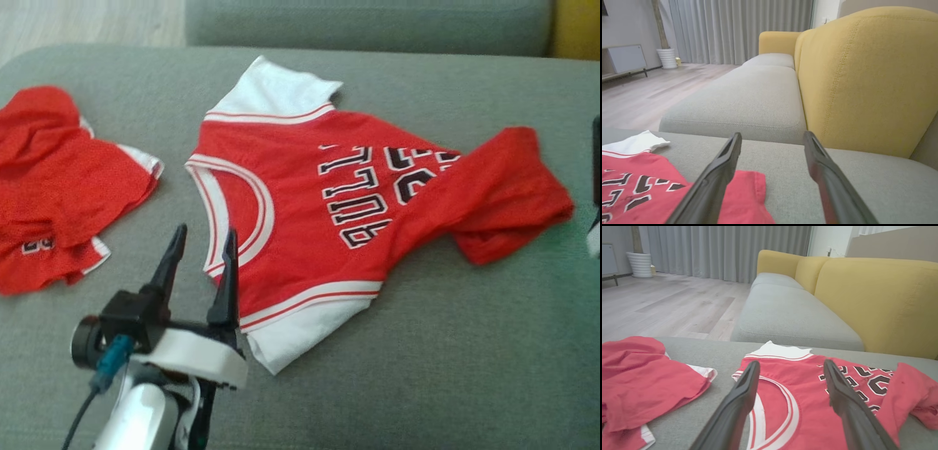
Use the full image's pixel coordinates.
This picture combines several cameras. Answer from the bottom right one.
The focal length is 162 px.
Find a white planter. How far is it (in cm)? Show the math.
Pixel: (640, 264)
Endpoints: (631, 266), (651, 261)
Apparent size = sqrt((651 - 631)**2 + (266 - 261)**2) = 21 px
True size ~ 30.0 cm
Depth = focal length * true size / apparent size = 162 * 30.0 / 21 = 231.4 cm
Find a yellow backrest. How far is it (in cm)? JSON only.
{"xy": [889, 301], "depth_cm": 63.2}
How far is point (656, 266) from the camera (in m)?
3.056
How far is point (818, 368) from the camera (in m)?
0.310
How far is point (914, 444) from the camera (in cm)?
22.9
